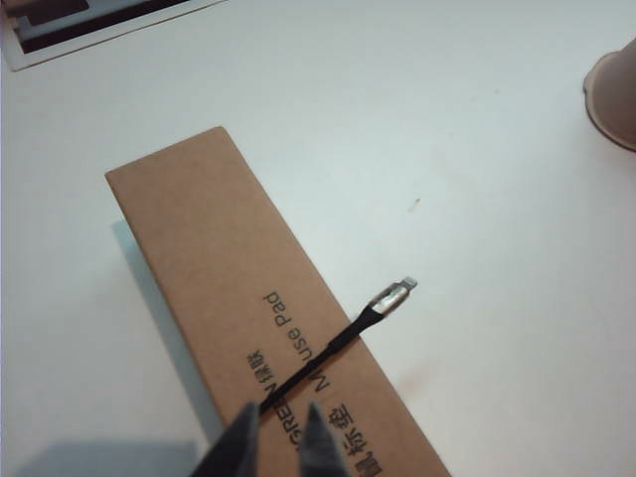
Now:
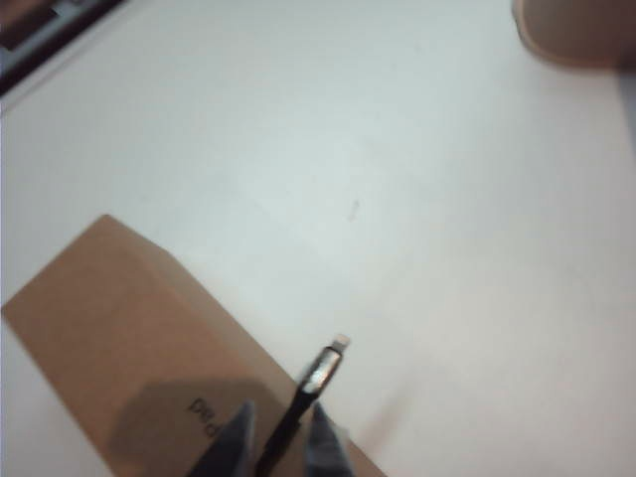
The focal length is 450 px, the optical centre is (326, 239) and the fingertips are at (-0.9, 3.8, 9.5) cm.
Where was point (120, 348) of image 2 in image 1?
[212, 232]
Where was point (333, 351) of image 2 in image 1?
[402, 286]
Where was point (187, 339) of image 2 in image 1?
[274, 242]
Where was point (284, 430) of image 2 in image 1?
[348, 337]
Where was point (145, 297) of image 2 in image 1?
[243, 200]
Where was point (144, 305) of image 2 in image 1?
[241, 205]
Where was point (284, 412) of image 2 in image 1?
[348, 324]
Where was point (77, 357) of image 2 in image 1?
[170, 228]
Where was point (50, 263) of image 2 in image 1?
[162, 150]
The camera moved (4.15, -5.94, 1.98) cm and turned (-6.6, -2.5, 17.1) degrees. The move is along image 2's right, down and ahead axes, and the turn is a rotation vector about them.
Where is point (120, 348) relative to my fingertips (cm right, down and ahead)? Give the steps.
Same point in image 1: (212, 232)
Lens distortion: small
With the camera's turn undone = (212, 232) rotated by (6.6, 2.5, -17.1) degrees = (227, 212)
Shift in y = 212 - 348 = -136 px
Pixels from centre = 212 - 239 = -27 px
Depth = (focal length * move down - pixels from centre * move ahead) / shift = (450 * (-5.94) - (-27) * 1.98) / (-136) = (-2673 - (-53.46)) / (-136) = -2619.54 / (-136) = 19.3 cm
Right of the camera = (x - centre x) * depth / focal length = (120 - 326) * 19.3 / 450 = -8.8 cm
Down from the camera = (y - centre y) * depth / focal length = (348 - 239) * 19.3 / 450 = 4.7 cm
From the fingertips = (right, down, depth) - fingertips = (-8.8, 4.7, 19.3) - (-0.9, 3.8, 9.5) = (-7.9, 0.9, 9.8) cm
Between the fingers? no
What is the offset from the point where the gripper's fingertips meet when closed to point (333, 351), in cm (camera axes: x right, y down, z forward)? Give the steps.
Same point in image 1: (402, 286)
Lens distortion: small
With the camera's turn undone = (402, 286) rotated by (6.6, 2.5, -17.1) degrees = (425, 207)
Shift in y = 207 - 351 = -144 px
Pixels from centre = 207 - 239 = -32 px
Depth = (focal length * move down - pixels from centre * move ahead) / shift = (450 * (-5.94) - (-32) * 1.98) / (-144) = (-2673 - (-63.36)) / (-144) = -2609.64 / (-144) = 18.1 cm
Right of the camera = (x - centre x) * depth / focal length = (333 - 326) * 18.1 / 450 = 0.3 cm
Down from the camera = (y - centre y) * depth / focal length = (351 - 239) * 18.1 / 450 = 4.5 cm
From the fingertips = (right, down, depth) - fingertips = (0.3, 4.5, 18.1) - (-0.9, 3.8, 9.5) = (1.2, 0.7, 8.6) cm
Between the fingers? no
